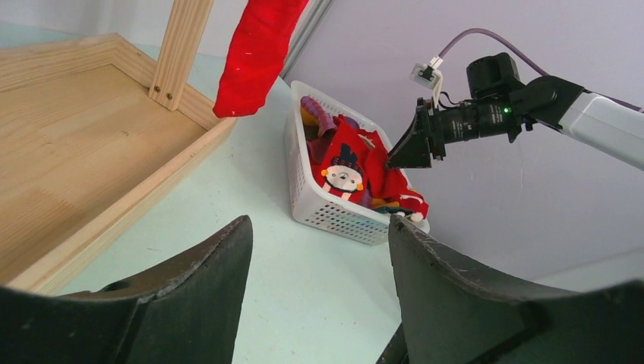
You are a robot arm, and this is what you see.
If the robot picked up the sock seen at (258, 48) and carried it to the basket seen at (323, 211), would that object end up farther from the camera or closer to it than where it started?
Farther.
What's the sideways direction that gets the gripper clear of the sock?
Right.
Moving the basket seen at (323, 211) toward the sock: up or down, as seen in the picture?
Up.
